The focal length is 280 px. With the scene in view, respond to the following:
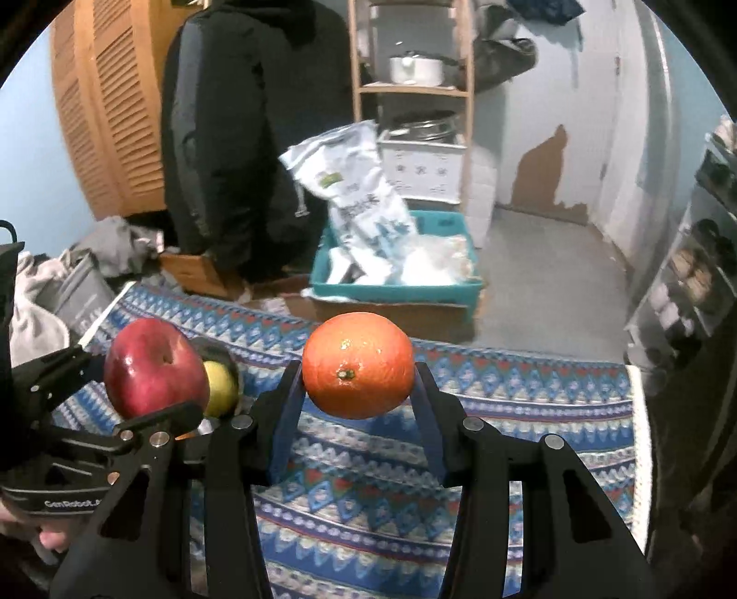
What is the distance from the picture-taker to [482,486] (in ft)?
0.163

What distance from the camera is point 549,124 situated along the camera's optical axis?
1.016 m

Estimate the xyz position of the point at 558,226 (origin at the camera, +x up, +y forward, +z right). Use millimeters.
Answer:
(420, 1313, 1178)

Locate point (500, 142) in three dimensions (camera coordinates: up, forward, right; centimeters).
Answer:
(57.7, 83.9, 53.2)

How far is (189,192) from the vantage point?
1.961 ft

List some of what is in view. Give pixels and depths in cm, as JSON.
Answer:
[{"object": "teal crate", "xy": [396, 290], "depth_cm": 54.6}, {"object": "red apple", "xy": [155, 369], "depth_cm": 12.3}, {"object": "wooden shelf", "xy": [415, 88], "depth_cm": 55.3}]

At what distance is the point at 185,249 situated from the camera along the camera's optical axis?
72.6cm

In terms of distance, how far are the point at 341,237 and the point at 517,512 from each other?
0.595 metres

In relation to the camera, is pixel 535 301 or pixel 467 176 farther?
pixel 535 301

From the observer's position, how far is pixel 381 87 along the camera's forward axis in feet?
1.869

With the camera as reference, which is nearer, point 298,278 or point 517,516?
point 517,516

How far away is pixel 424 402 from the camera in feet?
0.302

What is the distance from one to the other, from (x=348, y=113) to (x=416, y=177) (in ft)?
0.810

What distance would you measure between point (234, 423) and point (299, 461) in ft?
0.940

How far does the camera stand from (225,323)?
480mm

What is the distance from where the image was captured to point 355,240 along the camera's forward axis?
1.988ft

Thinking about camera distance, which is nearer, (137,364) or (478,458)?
(478,458)

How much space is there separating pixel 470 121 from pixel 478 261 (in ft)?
2.191
